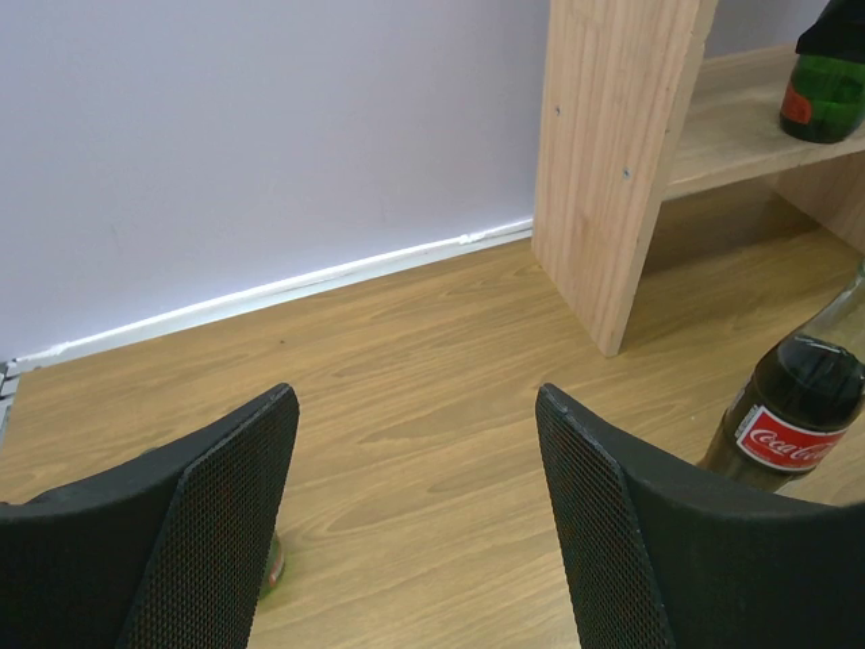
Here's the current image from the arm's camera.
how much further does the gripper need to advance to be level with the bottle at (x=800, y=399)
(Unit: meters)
0.088 meters
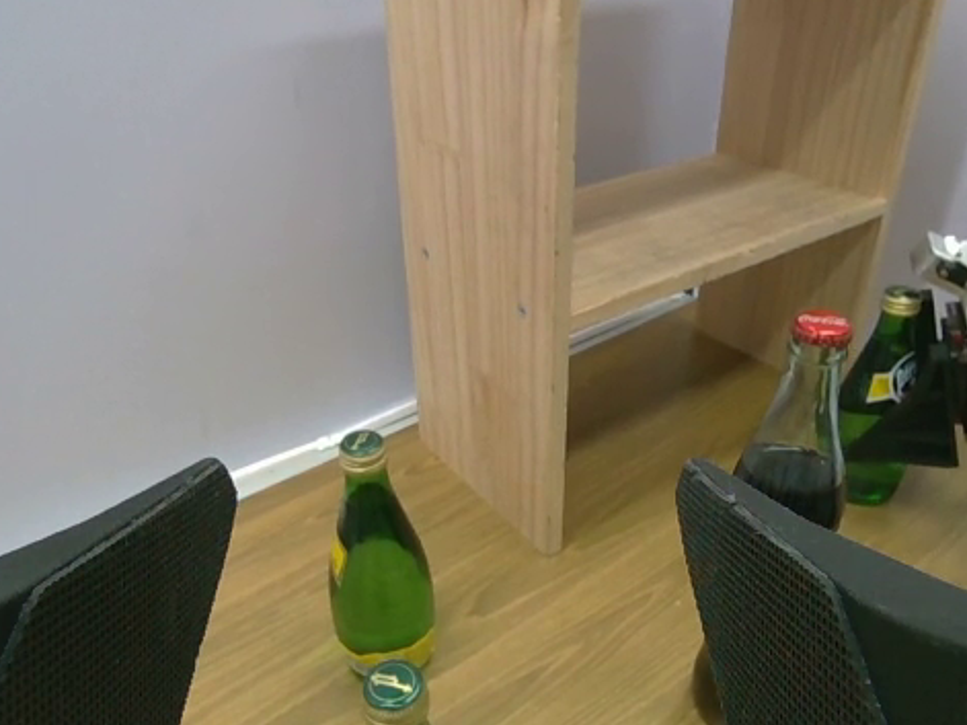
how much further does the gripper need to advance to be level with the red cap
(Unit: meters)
0.179 meters
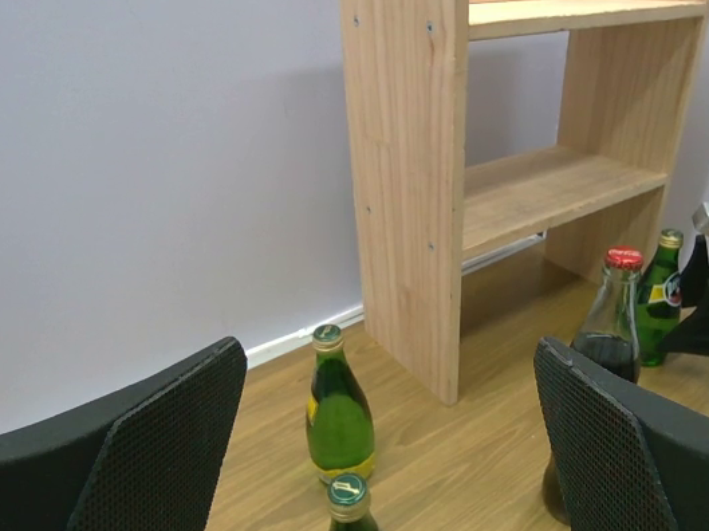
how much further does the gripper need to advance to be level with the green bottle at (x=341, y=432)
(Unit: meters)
0.135 meters
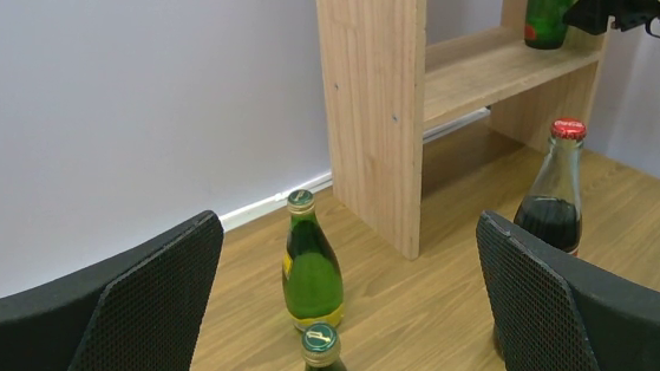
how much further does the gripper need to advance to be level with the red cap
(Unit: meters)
0.179 meters
